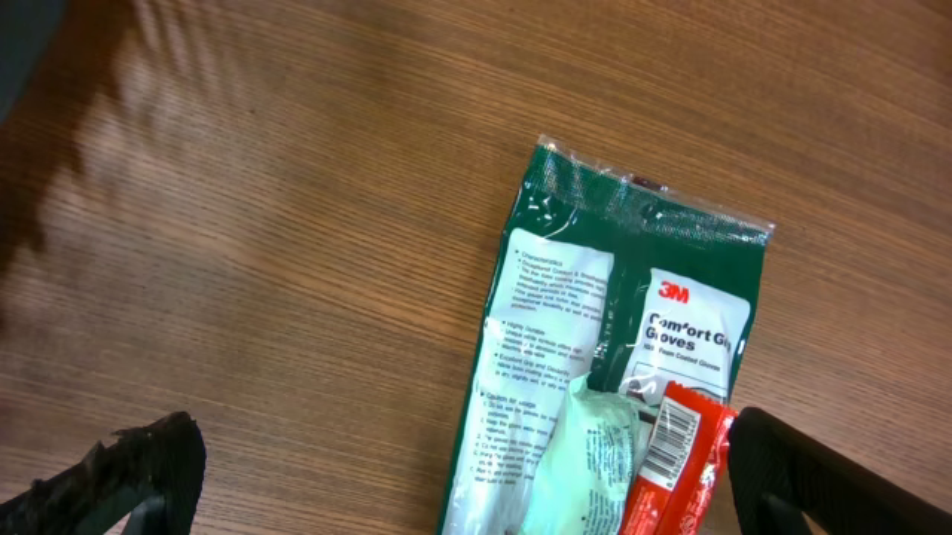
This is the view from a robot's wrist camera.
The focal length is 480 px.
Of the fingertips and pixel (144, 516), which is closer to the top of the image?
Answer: The fingertips
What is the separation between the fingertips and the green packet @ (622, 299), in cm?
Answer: Approx. 15.2 cm
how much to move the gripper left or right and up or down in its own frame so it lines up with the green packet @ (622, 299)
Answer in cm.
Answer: Right by 6.9 cm, down by 4.2 cm
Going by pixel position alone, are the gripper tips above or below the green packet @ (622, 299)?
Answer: Below
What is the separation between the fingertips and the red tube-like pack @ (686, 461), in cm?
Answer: Approx. 13.0 cm
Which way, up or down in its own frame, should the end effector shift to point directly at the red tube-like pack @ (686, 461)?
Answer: Down
